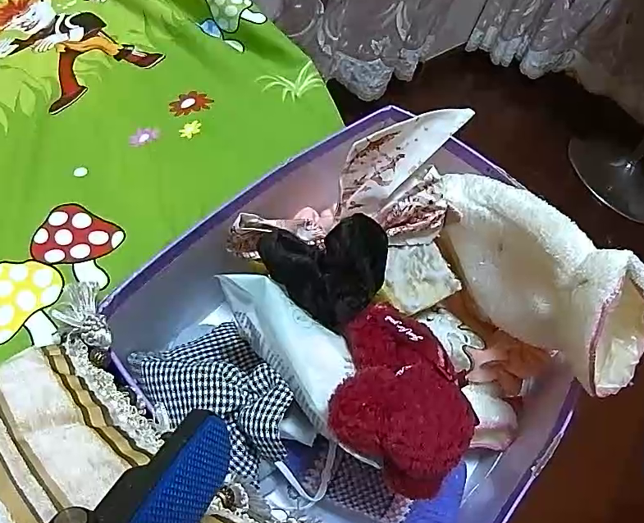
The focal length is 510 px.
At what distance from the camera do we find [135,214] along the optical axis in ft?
1.034

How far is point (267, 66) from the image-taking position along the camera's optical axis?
0.443m

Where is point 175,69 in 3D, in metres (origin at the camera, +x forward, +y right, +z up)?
(0.413, -0.135, 0.166)

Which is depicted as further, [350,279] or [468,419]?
[350,279]

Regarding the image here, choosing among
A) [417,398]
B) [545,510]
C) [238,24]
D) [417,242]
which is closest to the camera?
[417,398]

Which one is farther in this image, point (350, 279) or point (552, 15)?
point (552, 15)

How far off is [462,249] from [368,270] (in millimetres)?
92

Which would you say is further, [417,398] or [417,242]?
[417,242]

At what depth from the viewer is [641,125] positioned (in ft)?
5.248

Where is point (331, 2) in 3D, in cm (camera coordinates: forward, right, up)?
(93.5, -0.3, 52.1)

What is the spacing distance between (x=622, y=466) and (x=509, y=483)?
87.8cm

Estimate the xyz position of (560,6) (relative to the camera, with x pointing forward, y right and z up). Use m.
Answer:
(1.409, 0.757, 0.876)

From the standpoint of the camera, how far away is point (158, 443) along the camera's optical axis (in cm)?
19.5

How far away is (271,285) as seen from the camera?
29.0cm

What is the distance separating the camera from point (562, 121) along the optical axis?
5.327ft

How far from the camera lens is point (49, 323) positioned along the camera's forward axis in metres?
0.260

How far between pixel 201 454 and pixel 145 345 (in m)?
0.241

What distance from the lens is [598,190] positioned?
4.604ft

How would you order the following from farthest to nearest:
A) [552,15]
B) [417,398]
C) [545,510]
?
[552,15] → [545,510] → [417,398]

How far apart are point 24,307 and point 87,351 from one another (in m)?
0.063

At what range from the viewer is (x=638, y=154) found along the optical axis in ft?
4.559

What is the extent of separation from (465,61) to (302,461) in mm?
1715

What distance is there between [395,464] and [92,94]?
359mm
